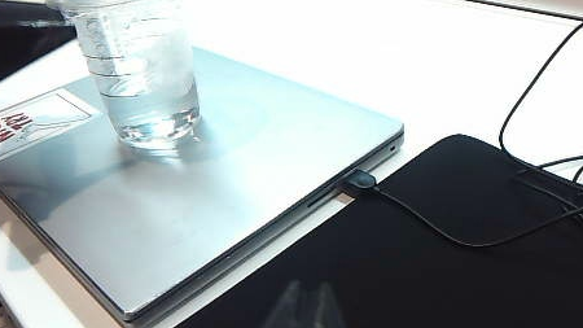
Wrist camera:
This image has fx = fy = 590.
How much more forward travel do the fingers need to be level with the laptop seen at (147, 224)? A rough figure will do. Estimated 20 centimeters.
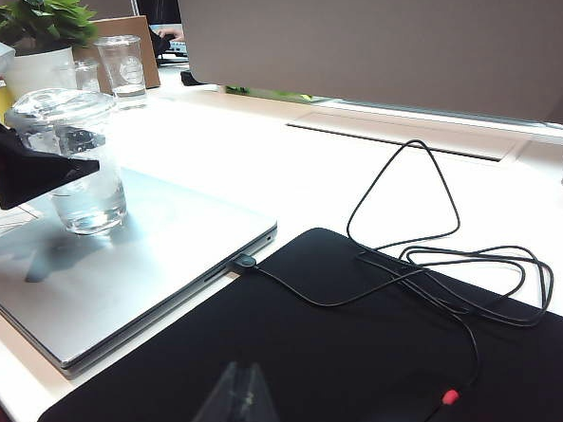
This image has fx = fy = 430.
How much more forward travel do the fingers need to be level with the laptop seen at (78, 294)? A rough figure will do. Estimated 20 centimeters.
